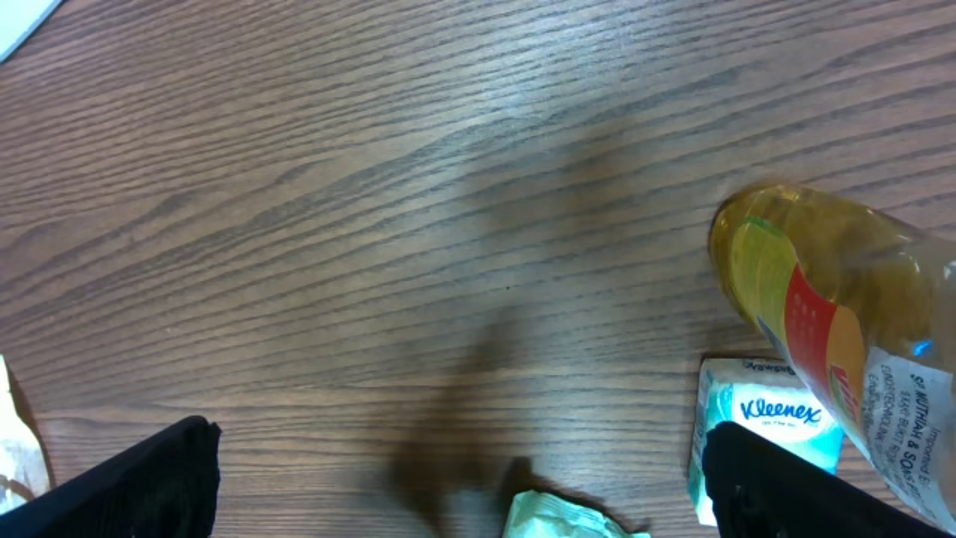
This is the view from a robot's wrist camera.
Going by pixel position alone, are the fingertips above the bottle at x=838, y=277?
No.
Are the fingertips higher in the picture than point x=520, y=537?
Yes.
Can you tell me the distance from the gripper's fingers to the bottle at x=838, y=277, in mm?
98mm in a straight line.
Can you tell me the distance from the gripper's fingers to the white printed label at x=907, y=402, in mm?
83mm in a straight line.
